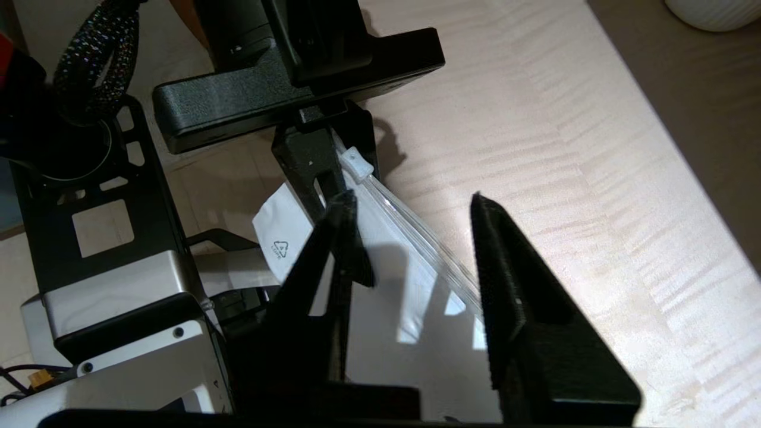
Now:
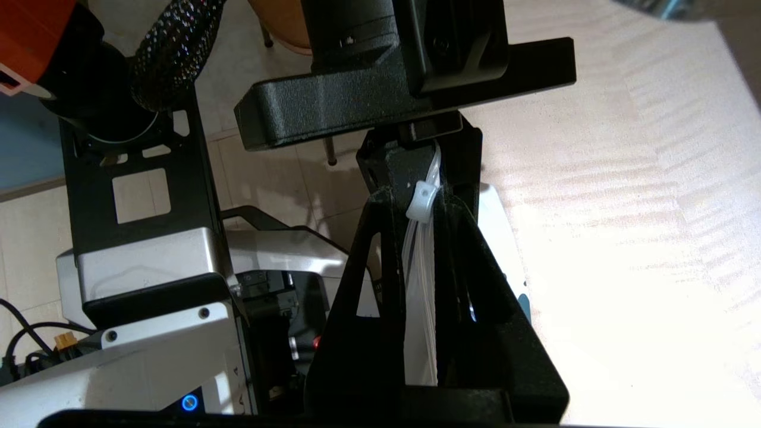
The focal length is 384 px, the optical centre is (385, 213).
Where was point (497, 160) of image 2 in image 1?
[423, 150]
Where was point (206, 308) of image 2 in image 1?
[179, 327]
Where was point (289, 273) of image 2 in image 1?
[264, 290]
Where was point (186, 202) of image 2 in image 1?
[149, 229]
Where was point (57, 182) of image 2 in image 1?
[13, 231]
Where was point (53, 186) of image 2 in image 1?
[9, 235]
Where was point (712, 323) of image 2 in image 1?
[618, 267]
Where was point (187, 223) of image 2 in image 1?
[152, 248]
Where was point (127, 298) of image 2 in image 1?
[99, 328]
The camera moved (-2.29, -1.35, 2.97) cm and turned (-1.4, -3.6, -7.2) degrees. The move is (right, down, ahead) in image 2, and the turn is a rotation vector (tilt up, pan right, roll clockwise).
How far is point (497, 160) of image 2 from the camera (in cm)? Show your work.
Same point in image 1: (423, 150)
Lens distortion: small
Corrected for the turn = (423, 150) rotated by (1.4, 3.6, 7.2) degrees = (456, 147)
Disparity in x = 456 - 497 = -41 px
Pixels from centre = 456 - 385 = 71 px
Depth = (focal length * move right - pixels from centre * move ahead) / disparity = (384 * (-2.29) - 71 * 2.97) / (-41) = (-879.36 - 210.87) / (-41) = -1090.23 / (-41) = 26.6 cm
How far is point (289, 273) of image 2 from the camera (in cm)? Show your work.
Same point in image 1: (264, 290)
Lens distortion: small
Corrected for the turn = (264, 290) rotated by (1.4, 3.6, 7.2) degrees = (283, 265)
Disparity in y = 265 - 273 = -8 px, too small to triangulate
Depth ≈ 80.7 cm
